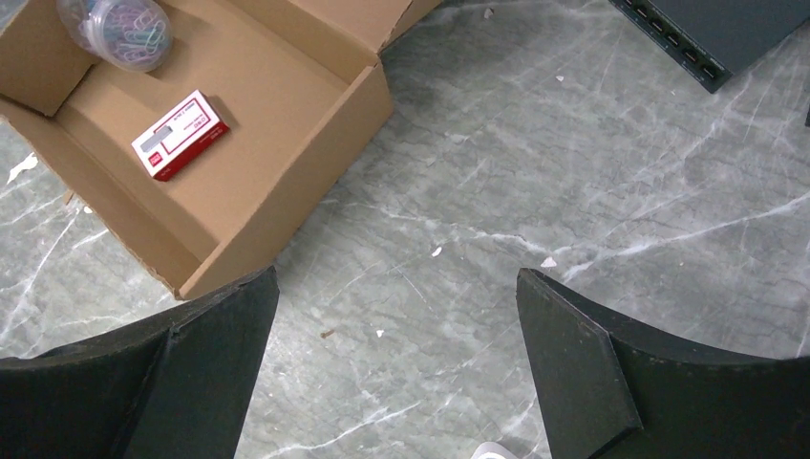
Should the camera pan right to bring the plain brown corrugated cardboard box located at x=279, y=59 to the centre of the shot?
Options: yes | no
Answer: no
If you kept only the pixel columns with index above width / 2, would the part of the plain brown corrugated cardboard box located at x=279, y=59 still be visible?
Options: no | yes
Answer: no
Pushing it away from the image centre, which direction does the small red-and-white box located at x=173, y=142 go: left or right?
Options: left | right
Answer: left
